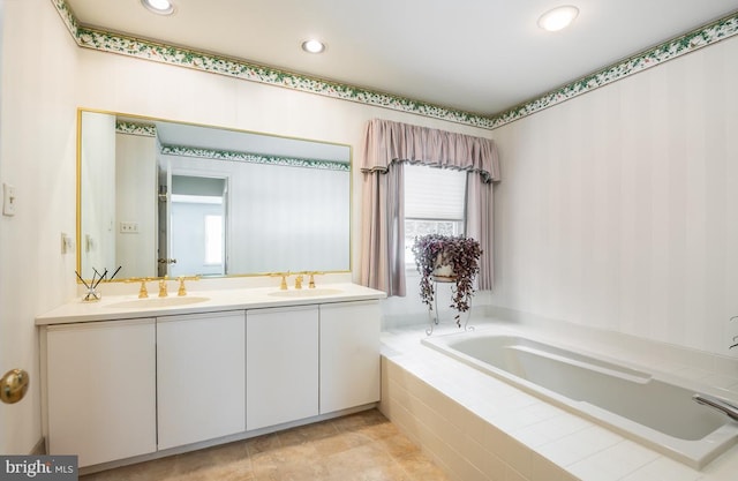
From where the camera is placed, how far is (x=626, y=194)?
7.43ft

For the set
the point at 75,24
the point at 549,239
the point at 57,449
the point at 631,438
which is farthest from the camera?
the point at 549,239

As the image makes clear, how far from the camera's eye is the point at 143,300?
1.94 m

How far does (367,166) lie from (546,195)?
153cm

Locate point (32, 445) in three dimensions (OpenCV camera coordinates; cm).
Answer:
(-143, 87, 142)

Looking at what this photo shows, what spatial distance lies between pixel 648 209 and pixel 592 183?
0.41 meters

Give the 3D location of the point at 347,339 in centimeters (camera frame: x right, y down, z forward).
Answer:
(-14, 63, 211)

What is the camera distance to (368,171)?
2.70 m

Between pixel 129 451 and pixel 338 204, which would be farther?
pixel 338 204

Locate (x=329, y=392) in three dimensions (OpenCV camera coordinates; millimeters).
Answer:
(-246, 941, 2057)

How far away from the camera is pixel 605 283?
239 centimetres

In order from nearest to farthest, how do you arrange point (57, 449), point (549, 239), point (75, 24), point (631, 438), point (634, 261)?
1. point (631, 438)
2. point (57, 449)
3. point (75, 24)
4. point (634, 261)
5. point (549, 239)

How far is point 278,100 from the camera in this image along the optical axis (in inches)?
96.4

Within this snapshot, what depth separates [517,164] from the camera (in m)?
3.08

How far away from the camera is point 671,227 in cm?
205

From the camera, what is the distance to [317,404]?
2023 millimetres

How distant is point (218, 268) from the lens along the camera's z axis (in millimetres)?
2246

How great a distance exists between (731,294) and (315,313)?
2340 millimetres

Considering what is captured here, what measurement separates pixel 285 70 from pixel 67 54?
123 cm

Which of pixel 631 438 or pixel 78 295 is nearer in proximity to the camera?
pixel 631 438

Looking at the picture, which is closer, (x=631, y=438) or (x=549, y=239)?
(x=631, y=438)

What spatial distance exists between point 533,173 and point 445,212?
2.69 ft

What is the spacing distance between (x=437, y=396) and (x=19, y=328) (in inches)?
72.0
